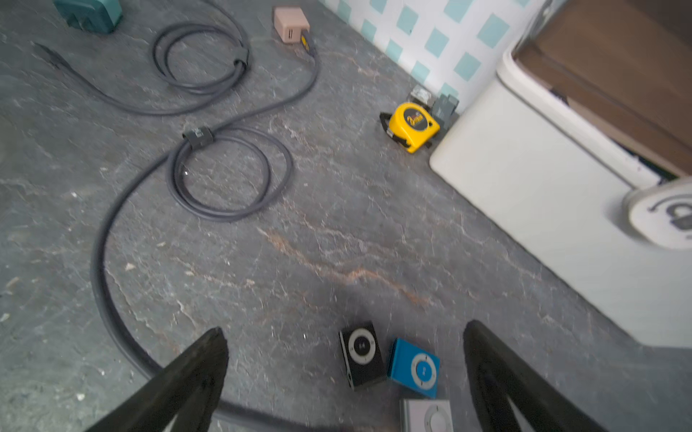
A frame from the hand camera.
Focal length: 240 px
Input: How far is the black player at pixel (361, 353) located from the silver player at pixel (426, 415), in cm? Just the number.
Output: 6.4
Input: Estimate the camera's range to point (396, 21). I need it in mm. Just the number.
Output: 404
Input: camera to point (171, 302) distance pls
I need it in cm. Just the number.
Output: 18.3
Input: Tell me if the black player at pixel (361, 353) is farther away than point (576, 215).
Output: no
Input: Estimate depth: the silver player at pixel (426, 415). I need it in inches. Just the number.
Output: 7.3
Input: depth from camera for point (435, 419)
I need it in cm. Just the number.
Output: 18.4
